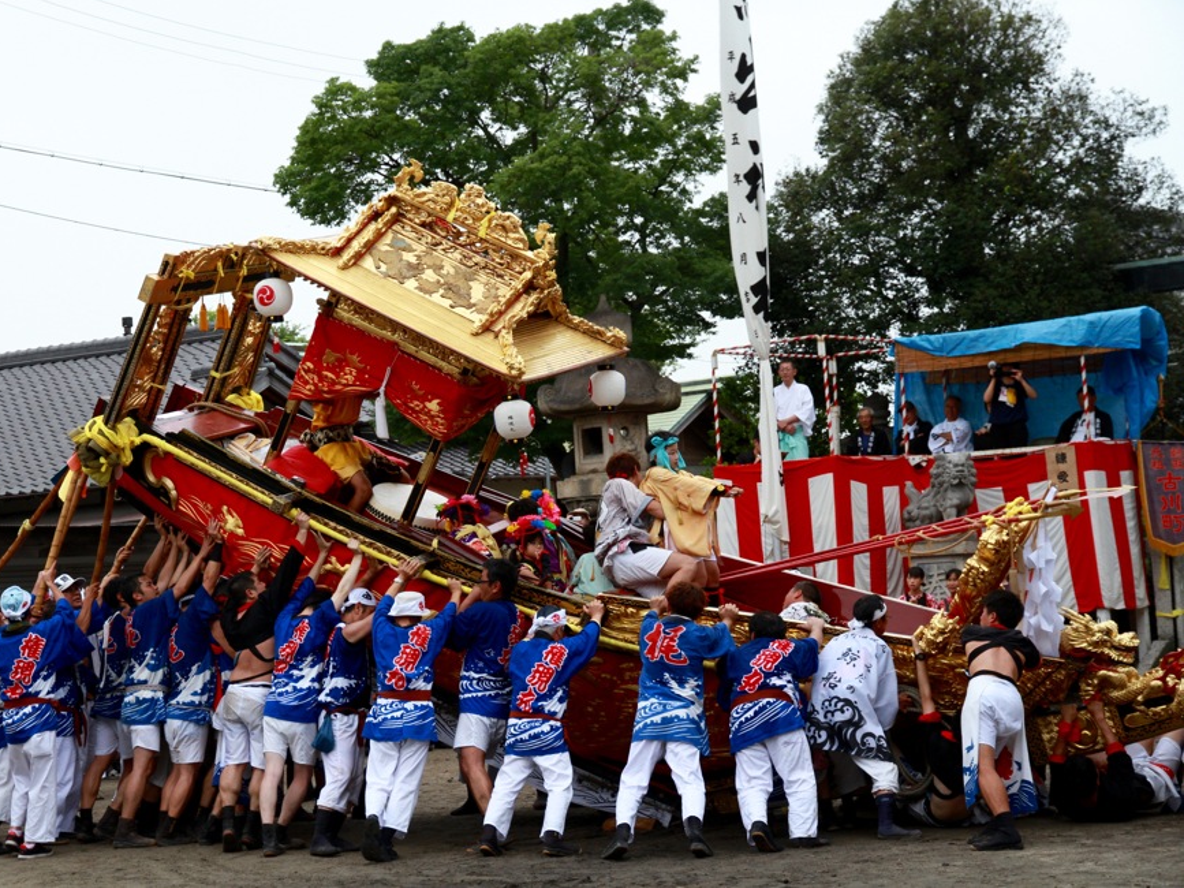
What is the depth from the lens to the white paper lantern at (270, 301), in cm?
943.8
